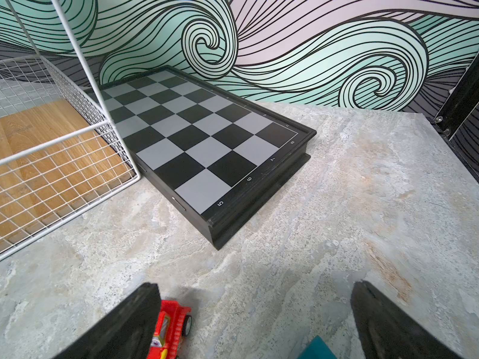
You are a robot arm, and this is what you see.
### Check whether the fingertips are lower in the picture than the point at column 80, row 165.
Yes.

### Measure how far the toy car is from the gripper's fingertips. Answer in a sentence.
The distance from the fingertips to the toy car is 90 mm.

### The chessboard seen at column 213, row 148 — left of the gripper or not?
yes

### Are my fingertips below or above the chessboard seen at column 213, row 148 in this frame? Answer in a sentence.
The fingertips appear below the chessboard seen at column 213, row 148 in the frame.

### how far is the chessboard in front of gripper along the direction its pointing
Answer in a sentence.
The chessboard lies ahead of the gripper tips, along the gripper axis, by 182 mm.

